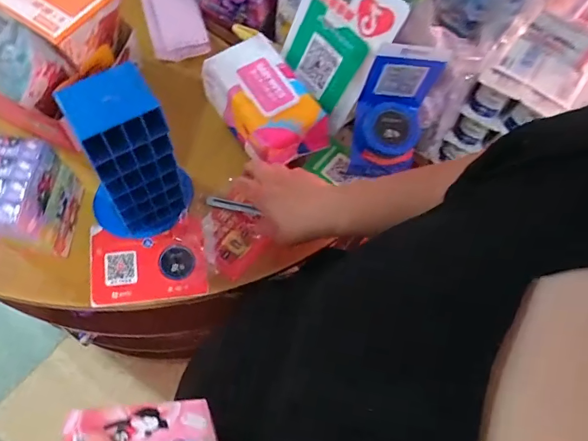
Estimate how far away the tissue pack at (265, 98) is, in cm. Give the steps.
Edge pixels: (223, 50), (303, 155)
Actual size ≈ 19.7 cm
Size in pixels = √((303 − 223)² + (155 − 50)²) = 132 px
Focal length ≈ 430 px
Depth = focal length × actual size ÷ size in pixels = 430 × 19.7 ÷ 132 = 64.2 cm
